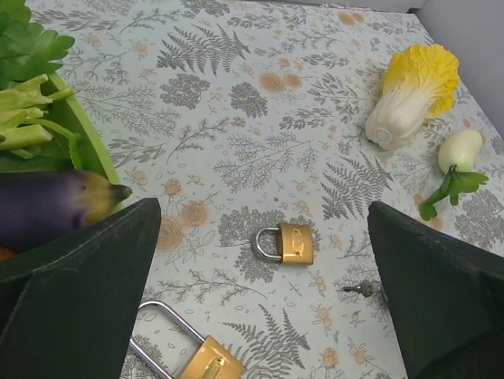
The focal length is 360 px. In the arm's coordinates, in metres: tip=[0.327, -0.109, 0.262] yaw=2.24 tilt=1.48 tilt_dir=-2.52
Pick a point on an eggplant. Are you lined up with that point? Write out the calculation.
Eggplant: at (38, 207)
Spot straight below the gripper: (165, 312)
Offset right in the image ~ -0.110 m
Offset up in the image ~ 0.040 m
Image right, in the arm's axes = (cos(yaw), sin(yaw)) = (cos(2.24), sin(2.24)) = (-0.620, 0.784)
Image up, in the arm's axes = (-sin(yaw), cos(yaw)) = (-0.784, -0.620)
Move = offset right * image right + offset up * image up = -0.110 * (-0.620, 0.784) + 0.040 * (-0.784, -0.620) = (0.037, -0.111) m
Target = tip + move = (0.327, -0.109) + (0.037, -0.111) = (0.364, -0.220) m
Distance to move = sqrt(0.037**2 + (-0.111)**2) = 0.117 m
Lined up (within 0.02 m)? 0.117 >= 0.02, so no
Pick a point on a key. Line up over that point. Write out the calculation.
Key: at (364, 288)
Spot straight below the gripper: (165, 312)
Offset right in the image ~ 0.234 m
Offset up in the image ~ 0.047 m
Image right, in the arm's axes = (cos(yaw), sin(yaw)) = (cos(2.24), sin(2.24)) = (-0.620, 0.784)
Image up, in the arm's axes = (-sin(yaw), cos(yaw)) = (-0.784, -0.620)
Move = offset right * image right + offset up * image up = 0.234 * (-0.620, 0.784) + 0.047 * (-0.784, -0.620) = (-0.182, 0.154) m
Target = tip + move = (0.327, -0.109) + (-0.182, 0.154) = (0.145, 0.045) m
Distance to move = sqrt((-0.182)**2 + 0.154**2) = 0.238 m
Lined up to begin with (within 0.02 m)? 0.238 >= 0.02, so no
